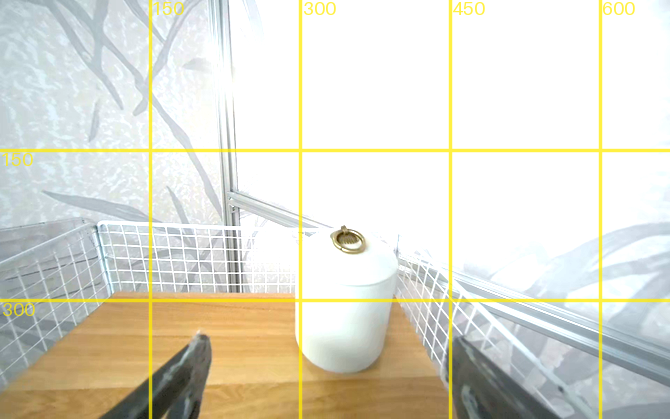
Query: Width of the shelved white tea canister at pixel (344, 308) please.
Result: 68 mm
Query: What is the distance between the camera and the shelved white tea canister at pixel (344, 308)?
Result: 148 mm
